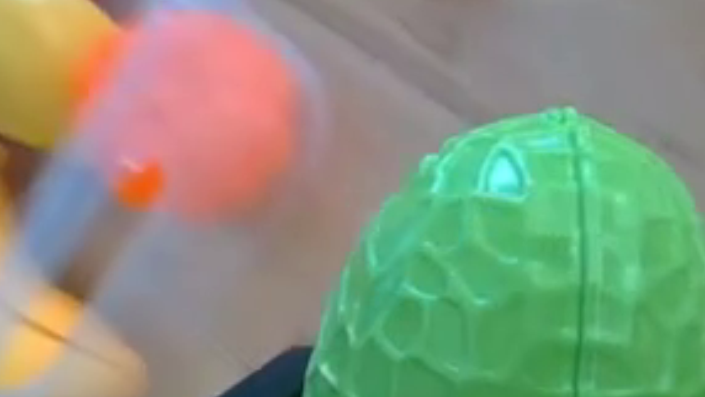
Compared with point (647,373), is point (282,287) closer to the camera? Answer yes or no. no
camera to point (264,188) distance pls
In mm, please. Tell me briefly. From the lens, point (264,188) is about 208 mm away.
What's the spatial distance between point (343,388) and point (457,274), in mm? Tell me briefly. Between point (343,388) and point (457,274), the distance is 16 mm.
